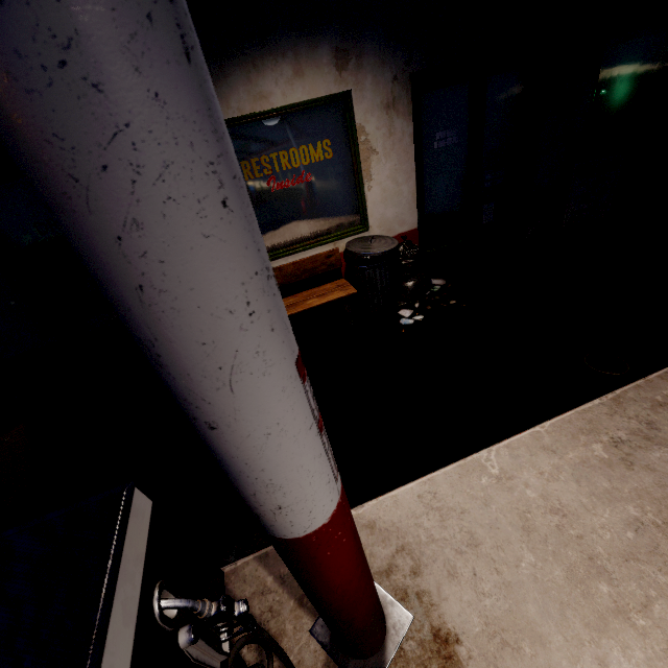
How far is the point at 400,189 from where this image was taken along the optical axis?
442 centimetres

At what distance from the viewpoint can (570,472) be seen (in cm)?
224

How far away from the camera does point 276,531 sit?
895 millimetres

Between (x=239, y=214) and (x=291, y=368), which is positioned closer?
(x=239, y=214)

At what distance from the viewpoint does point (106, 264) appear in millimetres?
451

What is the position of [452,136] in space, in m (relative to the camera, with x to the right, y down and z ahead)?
(1.55, -2.59, 4.38)

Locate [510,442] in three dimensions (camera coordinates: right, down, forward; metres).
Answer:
(1.32, 0.81, 2.50)

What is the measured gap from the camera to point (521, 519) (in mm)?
2074

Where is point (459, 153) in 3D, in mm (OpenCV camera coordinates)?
(1706, -2443, 4531)

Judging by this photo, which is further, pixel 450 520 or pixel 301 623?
pixel 450 520

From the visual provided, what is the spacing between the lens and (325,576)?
107 cm

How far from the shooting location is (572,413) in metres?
2.59

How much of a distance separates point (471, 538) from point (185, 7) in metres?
2.54

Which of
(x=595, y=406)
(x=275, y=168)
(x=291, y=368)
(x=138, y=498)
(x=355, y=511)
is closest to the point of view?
(x=291, y=368)

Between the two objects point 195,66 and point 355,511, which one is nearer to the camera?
point 195,66

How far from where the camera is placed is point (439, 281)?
4.98 m

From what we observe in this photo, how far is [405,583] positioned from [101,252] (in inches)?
89.0

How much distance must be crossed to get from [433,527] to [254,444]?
194 cm

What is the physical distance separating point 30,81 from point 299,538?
1015 millimetres

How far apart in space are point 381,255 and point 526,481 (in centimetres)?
270

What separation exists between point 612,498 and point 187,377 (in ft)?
8.71

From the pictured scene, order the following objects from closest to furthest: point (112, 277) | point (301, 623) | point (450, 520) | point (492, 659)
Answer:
point (112, 277) → point (492, 659) → point (301, 623) → point (450, 520)

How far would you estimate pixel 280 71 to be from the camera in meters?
3.39
